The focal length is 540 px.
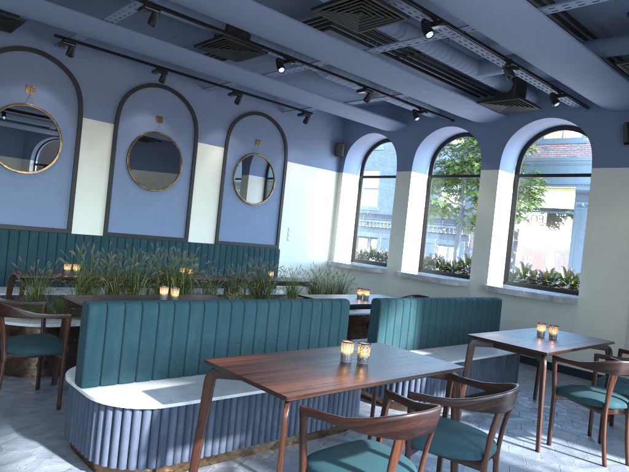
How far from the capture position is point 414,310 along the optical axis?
5.24 m

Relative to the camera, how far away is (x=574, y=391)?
423 cm

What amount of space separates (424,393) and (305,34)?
357 cm

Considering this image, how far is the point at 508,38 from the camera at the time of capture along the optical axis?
4.84 meters

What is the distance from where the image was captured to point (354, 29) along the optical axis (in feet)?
16.5

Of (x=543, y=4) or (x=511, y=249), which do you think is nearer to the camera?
(x=543, y=4)

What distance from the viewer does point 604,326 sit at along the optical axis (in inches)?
267

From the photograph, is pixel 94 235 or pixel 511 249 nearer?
pixel 94 235

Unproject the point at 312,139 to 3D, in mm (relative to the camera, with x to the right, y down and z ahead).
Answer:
(-39, -1745, 9886)

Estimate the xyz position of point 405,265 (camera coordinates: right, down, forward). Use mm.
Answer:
(1531, 493, 9205)

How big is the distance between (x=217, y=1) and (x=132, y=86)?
3.29m

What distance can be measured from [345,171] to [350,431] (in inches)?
267

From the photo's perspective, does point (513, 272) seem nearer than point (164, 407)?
No

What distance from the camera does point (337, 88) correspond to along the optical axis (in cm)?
900

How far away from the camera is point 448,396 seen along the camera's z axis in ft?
10.8

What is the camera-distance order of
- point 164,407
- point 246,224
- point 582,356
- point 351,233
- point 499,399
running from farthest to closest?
point 351,233 > point 246,224 > point 582,356 > point 164,407 > point 499,399

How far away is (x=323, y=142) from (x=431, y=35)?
540 cm

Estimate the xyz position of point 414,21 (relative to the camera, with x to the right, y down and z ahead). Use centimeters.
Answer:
(110, -235, 598)

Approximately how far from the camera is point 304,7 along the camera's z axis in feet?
19.4

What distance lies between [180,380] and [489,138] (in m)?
6.24

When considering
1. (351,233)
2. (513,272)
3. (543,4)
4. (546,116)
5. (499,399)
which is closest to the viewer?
(499,399)

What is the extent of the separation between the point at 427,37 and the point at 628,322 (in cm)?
434

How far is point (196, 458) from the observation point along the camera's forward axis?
2.90m
